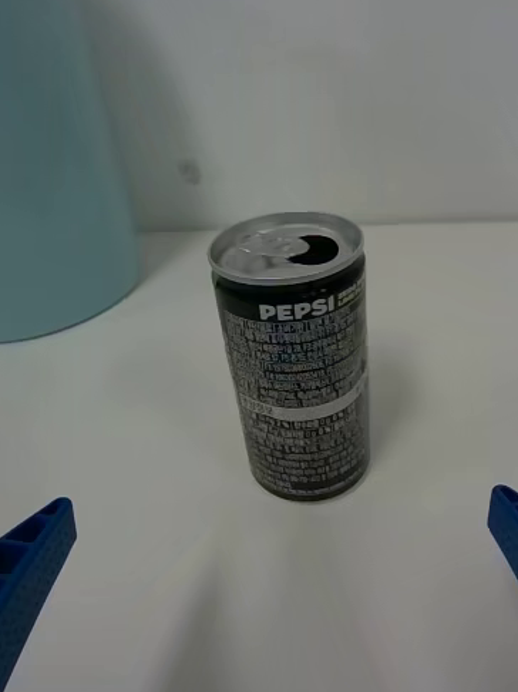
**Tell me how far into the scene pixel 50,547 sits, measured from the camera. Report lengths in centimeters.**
About 12.5 centimetres.

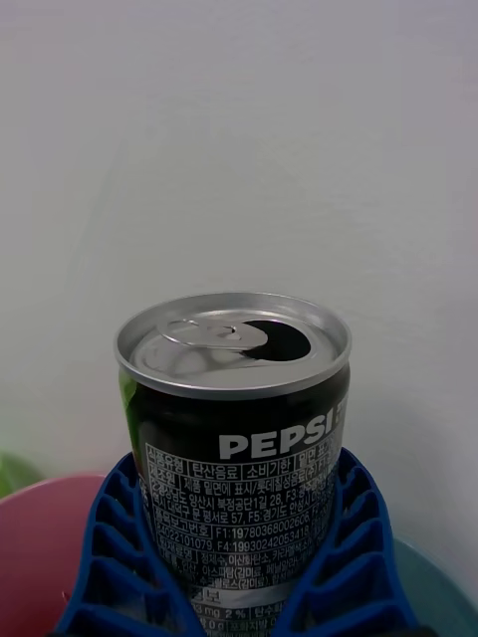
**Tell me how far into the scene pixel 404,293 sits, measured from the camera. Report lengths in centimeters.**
About 17.2 centimetres.

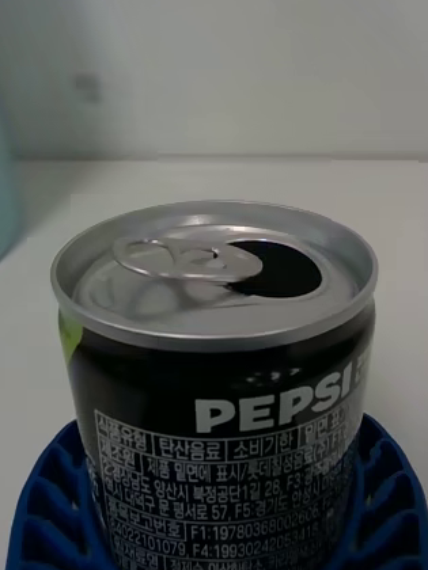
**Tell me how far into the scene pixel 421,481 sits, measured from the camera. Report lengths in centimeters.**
About 16.9 centimetres.

